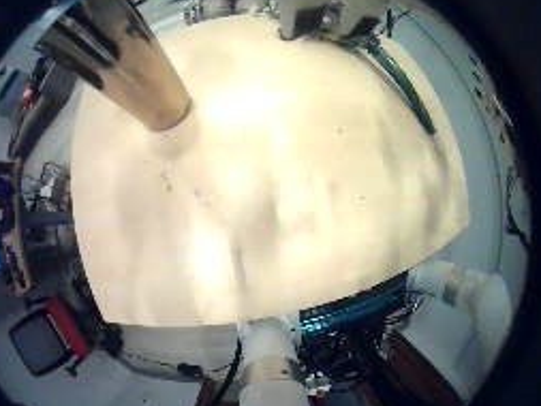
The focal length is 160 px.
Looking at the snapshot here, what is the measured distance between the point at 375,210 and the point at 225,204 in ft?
0.914

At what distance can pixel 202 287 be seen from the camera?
0.787 ft

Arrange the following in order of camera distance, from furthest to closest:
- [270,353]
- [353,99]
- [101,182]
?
1. [353,99]
2. [101,182]
3. [270,353]

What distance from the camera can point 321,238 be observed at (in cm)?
27.2

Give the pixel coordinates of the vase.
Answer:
(137, 63)

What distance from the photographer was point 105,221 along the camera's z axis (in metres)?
0.217

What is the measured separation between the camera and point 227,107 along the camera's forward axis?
0.867 ft

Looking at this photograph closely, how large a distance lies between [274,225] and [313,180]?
0.329 ft

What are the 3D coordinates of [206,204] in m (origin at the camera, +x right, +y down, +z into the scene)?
(-0.105, 0.000, 0.250)

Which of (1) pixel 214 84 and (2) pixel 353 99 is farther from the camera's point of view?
(2) pixel 353 99

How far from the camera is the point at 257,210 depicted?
0.854 ft

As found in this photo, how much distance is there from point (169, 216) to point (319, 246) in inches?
10.46

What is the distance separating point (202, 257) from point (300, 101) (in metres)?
0.338

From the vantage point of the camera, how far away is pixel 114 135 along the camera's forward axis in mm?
229

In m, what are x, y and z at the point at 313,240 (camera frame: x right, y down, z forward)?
(0.074, 0.062, 0.270)

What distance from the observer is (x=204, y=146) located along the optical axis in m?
0.255

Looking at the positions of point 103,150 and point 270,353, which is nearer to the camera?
point 270,353

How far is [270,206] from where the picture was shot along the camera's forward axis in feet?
0.864
